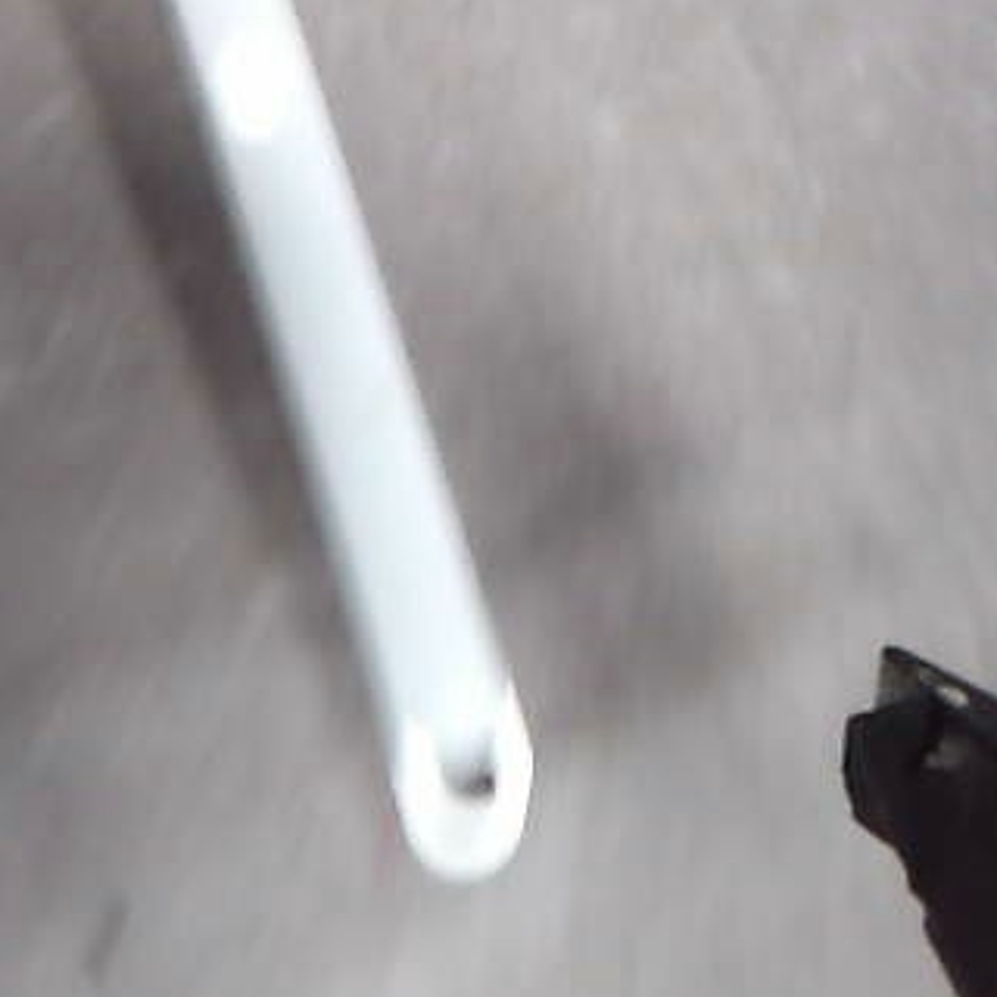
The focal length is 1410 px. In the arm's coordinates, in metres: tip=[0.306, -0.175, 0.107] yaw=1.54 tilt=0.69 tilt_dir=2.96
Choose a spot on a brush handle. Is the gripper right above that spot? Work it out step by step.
Brush handle: at (456, 743)
Where the gripper would land: (321, 779)
Error right in the image ≈ 0.020 m
Error up in the image ≈ 0.005 m
Image right, in the arm's axes = (cos(yaw), sin(yaw)) = (cos(1.54), sin(1.54)) = (0.031, 1.000)
Image up, in the arm's axes = (-sin(yaw), cos(yaw)) = (-1.000, 0.031)
Move = error right × image right + error up × image up = 0.020 × (0.031, 1.000) + 0.005 × (-1.000, 0.031) = (-0.004, 0.020) m
Goal = tip + move = (0.306, -0.175) + (-0.004, 0.020) = (0.302, -0.155) m
Length of the move = √((-0.004)² + 0.020²) = 0.02040 m
Lined up (within 0.02 m)? 0.02040 ≥ 0.02, so no
